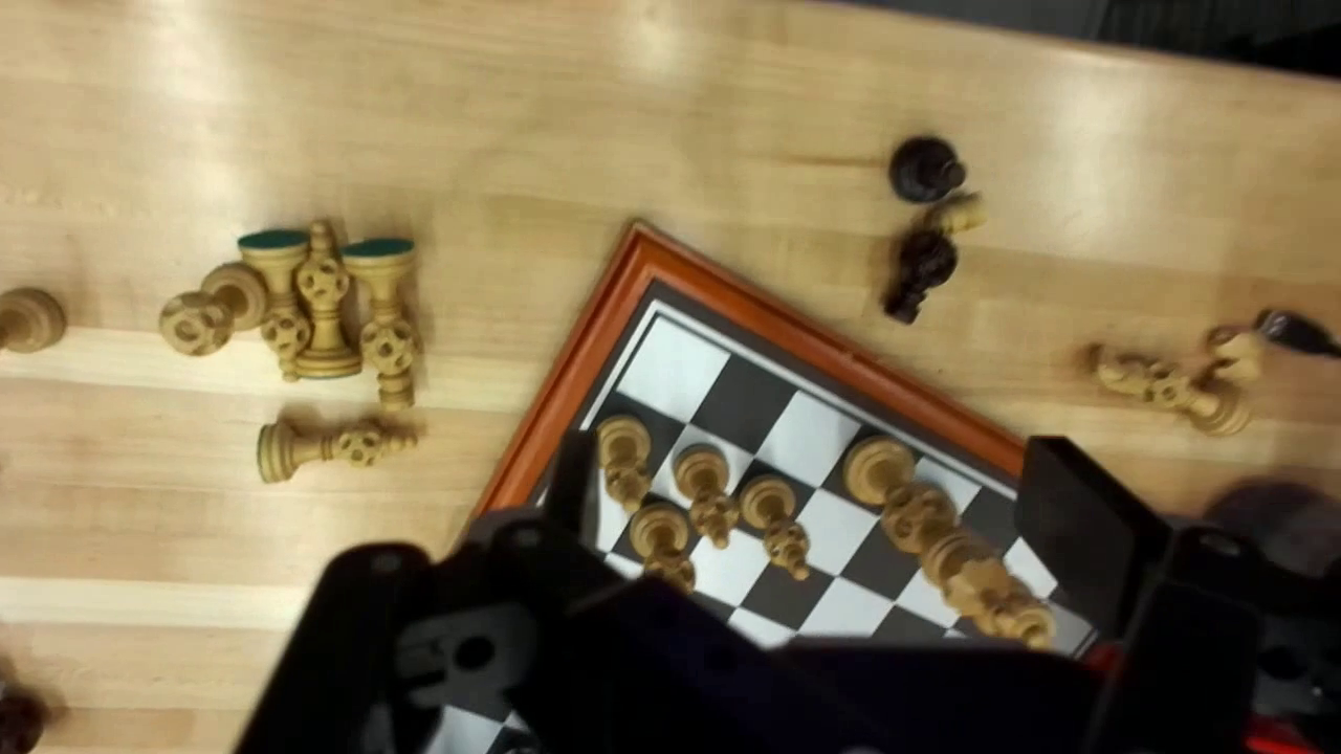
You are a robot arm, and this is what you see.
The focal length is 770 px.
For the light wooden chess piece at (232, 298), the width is 2.3cm.
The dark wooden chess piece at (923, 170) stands 1.7cm high.
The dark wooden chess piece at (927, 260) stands 2.2cm high.
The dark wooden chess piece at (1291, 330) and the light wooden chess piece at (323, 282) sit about 49.5cm from each other.
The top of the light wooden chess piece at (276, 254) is 2.3cm above the table.
